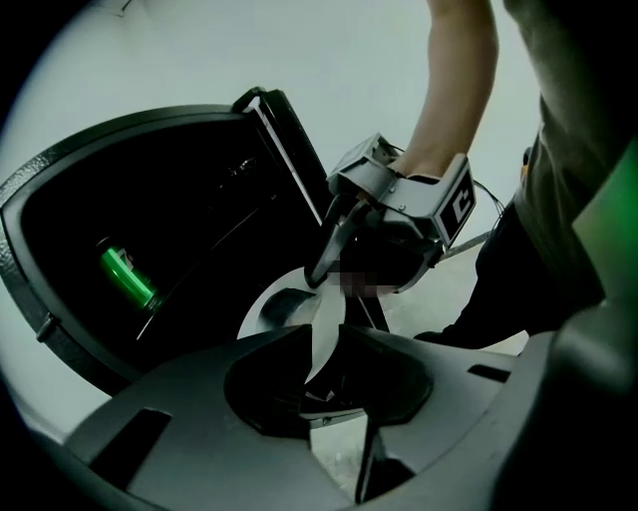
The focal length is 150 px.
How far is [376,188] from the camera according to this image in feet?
0.369

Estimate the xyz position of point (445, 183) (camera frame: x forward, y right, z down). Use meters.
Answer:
(0.074, 0.078, -0.045)

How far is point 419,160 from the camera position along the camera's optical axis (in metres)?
0.101

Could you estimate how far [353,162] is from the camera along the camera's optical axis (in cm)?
12.3

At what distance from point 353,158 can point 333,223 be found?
0.065 meters

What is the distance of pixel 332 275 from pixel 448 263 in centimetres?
108.6

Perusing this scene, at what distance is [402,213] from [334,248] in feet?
0.230

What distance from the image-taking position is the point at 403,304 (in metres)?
0.823

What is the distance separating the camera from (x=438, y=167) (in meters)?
0.090

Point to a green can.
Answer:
[129,278]

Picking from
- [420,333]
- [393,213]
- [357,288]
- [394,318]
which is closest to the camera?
[393,213]

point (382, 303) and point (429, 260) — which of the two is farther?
point (382, 303)

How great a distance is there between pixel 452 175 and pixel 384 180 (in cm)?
5.1

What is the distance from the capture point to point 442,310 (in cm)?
66.7

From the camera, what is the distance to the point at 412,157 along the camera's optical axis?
10.5 centimetres

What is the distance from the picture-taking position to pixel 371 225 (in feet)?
0.486

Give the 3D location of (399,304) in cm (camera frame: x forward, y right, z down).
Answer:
(83.8, 47.4, 31.0)
